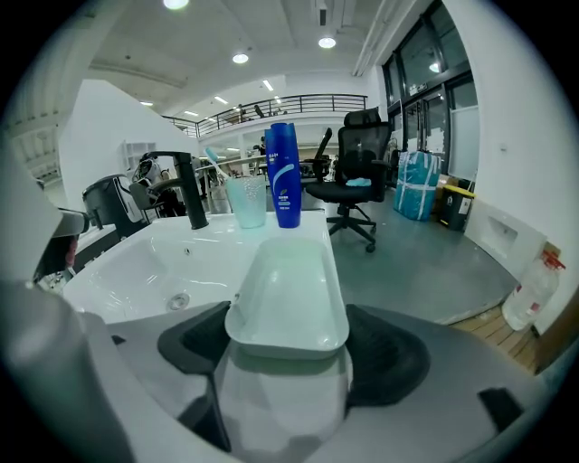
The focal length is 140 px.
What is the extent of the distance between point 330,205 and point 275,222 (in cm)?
194.1

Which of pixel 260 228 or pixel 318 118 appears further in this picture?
pixel 318 118

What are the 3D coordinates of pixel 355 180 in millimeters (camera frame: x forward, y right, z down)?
(970, 516, -450)

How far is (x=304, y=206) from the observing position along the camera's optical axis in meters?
2.17

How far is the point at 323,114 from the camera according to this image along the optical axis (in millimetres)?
3733

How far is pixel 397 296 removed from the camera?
2.041 ft

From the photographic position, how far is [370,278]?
30.03 inches

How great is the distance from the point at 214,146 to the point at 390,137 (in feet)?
22.27

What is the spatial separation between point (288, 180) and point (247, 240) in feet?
0.40

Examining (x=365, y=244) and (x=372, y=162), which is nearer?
(x=372, y=162)

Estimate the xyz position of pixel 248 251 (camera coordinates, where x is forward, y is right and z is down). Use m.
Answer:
(0.203, -0.063, 0.022)

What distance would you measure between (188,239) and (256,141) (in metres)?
6.69

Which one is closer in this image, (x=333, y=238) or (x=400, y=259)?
(x=400, y=259)

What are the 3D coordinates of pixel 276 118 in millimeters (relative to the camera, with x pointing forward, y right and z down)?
(4007, -473, -4328)

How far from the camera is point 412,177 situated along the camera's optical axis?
4.330ft

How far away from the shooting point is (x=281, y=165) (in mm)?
201

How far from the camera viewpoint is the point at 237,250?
0.686ft

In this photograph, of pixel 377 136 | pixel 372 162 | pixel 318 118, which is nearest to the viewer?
pixel 372 162

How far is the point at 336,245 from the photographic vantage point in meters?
1.09

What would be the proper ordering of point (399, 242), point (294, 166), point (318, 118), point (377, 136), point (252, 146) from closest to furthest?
1. point (294, 166)
2. point (377, 136)
3. point (399, 242)
4. point (318, 118)
5. point (252, 146)

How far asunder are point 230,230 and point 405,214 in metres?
2.16

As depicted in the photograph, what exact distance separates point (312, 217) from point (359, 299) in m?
0.62

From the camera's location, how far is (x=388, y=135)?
0.79 m
